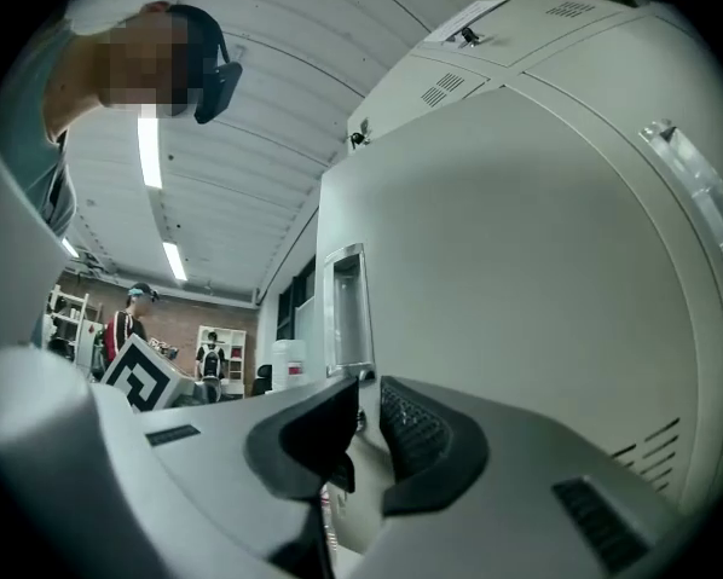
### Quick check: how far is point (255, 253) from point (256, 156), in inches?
Around 68in.

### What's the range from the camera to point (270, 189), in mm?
Somewhere near 1748mm.

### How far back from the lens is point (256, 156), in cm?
It's about 137cm away.

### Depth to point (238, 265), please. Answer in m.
Looks like 3.02m.

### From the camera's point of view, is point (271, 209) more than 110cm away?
yes

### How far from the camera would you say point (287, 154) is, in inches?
56in.

